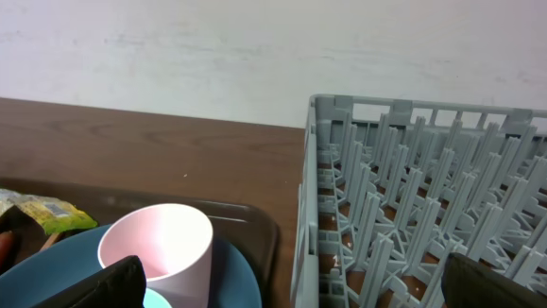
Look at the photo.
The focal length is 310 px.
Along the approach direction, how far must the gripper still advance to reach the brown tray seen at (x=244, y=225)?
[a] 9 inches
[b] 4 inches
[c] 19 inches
a

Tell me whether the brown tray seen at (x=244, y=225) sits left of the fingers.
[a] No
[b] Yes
b

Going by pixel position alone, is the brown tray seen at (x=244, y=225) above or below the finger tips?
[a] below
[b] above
b

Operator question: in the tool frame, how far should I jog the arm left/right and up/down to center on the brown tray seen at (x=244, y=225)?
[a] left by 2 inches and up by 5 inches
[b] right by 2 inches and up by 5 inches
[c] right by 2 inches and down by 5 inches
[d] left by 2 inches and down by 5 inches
d

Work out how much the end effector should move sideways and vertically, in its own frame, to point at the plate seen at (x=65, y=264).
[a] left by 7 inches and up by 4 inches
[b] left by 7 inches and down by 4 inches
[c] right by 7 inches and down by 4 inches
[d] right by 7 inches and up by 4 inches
b

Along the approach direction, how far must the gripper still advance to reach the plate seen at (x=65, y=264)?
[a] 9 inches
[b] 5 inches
b

